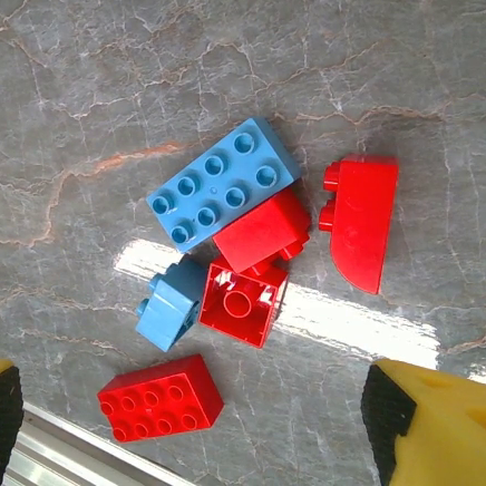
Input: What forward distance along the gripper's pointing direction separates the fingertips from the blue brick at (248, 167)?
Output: Still 10.3 cm.
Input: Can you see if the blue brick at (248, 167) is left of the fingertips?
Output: no
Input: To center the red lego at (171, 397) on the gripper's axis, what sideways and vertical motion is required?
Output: Go 1.0 cm left and 10.8 cm down.
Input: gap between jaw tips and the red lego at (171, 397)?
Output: 14.0 cm, roughly.
